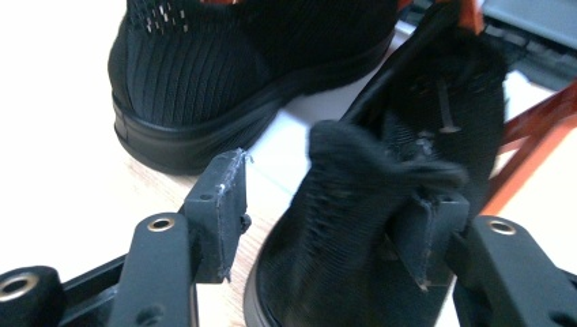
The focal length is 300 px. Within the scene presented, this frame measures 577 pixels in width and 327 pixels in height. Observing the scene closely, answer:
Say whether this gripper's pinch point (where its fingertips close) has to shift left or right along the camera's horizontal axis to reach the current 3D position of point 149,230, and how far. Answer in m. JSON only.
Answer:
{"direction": "left", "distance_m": 0.040}

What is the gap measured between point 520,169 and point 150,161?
20.0 cm

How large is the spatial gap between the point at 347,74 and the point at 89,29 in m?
0.262

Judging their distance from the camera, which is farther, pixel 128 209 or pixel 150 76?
pixel 128 209

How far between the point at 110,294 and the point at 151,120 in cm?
11.2

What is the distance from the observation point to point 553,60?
1.492m

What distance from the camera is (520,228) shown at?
0.067 meters

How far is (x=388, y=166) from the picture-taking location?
7.6 cm

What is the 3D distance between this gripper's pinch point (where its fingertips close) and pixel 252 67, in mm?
91

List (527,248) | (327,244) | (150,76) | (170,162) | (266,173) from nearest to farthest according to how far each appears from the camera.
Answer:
(527,248) < (327,244) < (150,76) < (170,162) < (266,173)

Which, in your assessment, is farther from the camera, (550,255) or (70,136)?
(70,136)

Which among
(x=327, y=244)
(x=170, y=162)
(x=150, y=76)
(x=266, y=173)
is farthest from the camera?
(x=266, y=173)

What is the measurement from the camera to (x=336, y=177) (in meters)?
0.081

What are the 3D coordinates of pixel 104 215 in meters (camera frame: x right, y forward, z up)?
(-0.116, 0.185, -0.033)

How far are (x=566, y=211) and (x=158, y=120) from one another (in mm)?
280

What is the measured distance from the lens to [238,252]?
0.177m

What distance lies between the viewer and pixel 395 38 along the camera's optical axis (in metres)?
0.285

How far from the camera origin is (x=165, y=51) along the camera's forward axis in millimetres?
140

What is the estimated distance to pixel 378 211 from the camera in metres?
0.082

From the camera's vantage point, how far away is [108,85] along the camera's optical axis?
252mm

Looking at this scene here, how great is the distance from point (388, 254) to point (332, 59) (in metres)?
0.171

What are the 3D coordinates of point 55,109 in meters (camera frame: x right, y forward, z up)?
(-0.185, 0.233, 0.042)

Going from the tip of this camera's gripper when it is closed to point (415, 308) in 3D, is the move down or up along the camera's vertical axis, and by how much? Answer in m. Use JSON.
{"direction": "down", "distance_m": 0.041}

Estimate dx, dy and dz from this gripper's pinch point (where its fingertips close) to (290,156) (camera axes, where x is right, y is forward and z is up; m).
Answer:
(-0.007, 0.103, 0.012)

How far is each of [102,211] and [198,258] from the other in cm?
14.6

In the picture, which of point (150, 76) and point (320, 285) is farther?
point (150, 76)

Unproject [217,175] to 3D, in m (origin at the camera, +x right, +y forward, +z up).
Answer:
(-0.021, 0.088, -0.004)
